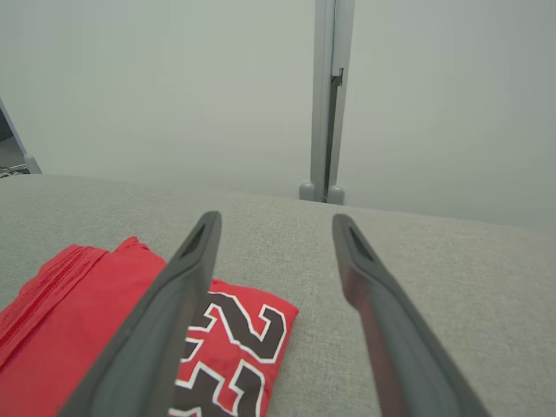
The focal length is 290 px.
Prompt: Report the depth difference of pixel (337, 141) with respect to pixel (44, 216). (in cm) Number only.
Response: 23.2

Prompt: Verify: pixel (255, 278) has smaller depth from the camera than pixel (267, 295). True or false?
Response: False

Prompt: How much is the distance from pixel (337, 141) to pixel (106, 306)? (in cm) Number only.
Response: 52.8

